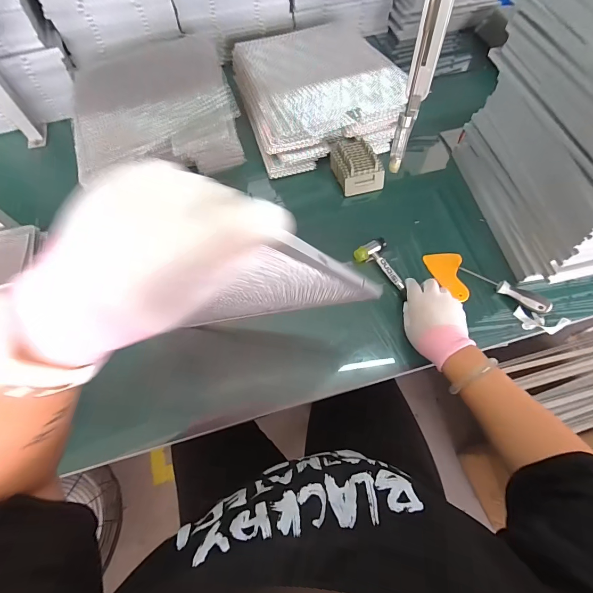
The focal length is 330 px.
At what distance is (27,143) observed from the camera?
771 mm

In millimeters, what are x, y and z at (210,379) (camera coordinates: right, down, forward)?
(-189, 184, 716)

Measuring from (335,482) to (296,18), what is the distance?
104.8 cm

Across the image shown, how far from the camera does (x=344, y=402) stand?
71.8cm

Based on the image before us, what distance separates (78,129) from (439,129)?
1.153 m

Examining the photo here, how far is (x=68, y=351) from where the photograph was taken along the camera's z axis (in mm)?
182

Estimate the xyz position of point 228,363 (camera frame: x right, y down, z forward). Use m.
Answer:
(-0.154, 0.152, 0.734)

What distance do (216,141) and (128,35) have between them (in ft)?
1.504

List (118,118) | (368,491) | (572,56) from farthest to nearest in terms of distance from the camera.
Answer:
1. (118,118)
2. (572,56)
3. (368,491)

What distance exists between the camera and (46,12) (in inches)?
27.35

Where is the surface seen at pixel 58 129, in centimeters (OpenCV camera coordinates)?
(-59.1, -41.5, 82.6)

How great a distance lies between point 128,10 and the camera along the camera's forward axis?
2.388ft

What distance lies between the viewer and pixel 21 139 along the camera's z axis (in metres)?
0.790

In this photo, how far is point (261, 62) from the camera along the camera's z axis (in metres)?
0.732

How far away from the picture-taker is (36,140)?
77.3 cm

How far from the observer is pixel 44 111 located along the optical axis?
76.5 centimetres

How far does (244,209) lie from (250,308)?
0.287m

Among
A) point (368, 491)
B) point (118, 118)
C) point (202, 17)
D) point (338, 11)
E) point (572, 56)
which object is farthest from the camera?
point (338, 11)

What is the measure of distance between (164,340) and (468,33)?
115.0cm

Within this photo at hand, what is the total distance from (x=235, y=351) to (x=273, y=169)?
0.407 meters

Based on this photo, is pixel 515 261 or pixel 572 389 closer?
pixel 515 261

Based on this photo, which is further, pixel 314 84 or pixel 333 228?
pixel 333 228

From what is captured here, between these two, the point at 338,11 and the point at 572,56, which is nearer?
the point at 572,56
